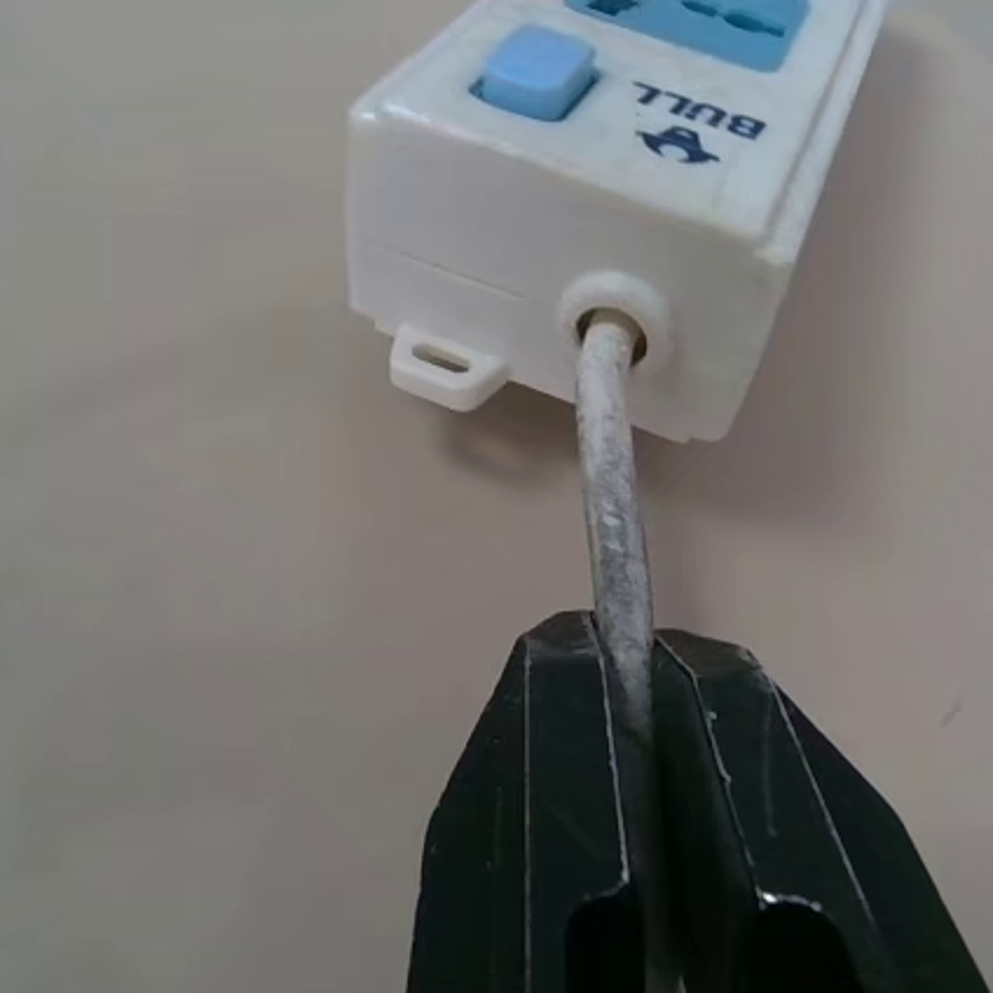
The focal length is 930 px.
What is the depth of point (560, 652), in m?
0.08
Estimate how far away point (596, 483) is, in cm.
10.1
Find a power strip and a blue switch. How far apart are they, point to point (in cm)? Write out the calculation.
Power strip: pixel (574, 158), depth ≈ 10.9 cm
Blue switch: pixel (539, 71), depth ≈ 11.4 cm
Difference across the image ≈ 1.3 cm
Depth difference = 11.4 - 10.9 = 0.5 cm
Straight-line distance = √(difference across the image² + depth difference²) = √(1.3² + 0.5²) = 1.4 cm
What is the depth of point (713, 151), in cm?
11.6
